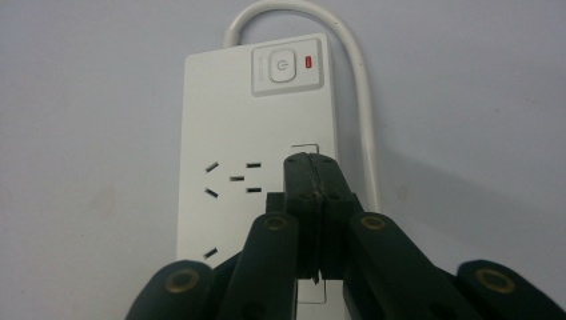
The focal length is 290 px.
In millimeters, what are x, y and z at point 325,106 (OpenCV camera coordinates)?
(21, -27, 143)

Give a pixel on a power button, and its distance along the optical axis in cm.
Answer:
(282, 66), 15.0 cm

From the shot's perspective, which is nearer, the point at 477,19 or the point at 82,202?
the point at 477,19

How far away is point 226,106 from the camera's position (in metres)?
0.16

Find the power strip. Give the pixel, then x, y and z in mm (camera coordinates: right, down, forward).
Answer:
[260, 134], at (-11, -13, 149)

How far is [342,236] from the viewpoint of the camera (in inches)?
2.96

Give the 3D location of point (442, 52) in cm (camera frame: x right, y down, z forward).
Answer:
(8.8, -5.9, 15.8)

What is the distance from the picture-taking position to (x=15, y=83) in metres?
0.24

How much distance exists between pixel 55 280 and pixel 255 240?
209mm

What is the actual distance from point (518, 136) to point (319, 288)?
122 mm

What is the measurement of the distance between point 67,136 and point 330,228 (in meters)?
0.23

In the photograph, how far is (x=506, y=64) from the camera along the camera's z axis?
0.487 ft

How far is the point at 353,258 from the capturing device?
0.231ft

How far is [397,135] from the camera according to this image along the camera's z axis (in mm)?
156

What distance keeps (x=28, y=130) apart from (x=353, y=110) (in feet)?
0.82

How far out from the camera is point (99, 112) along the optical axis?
0.697ft

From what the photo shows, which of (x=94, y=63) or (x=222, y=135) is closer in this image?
(x=222, y=135)

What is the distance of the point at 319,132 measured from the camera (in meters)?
0.14

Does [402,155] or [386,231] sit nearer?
[386,231]
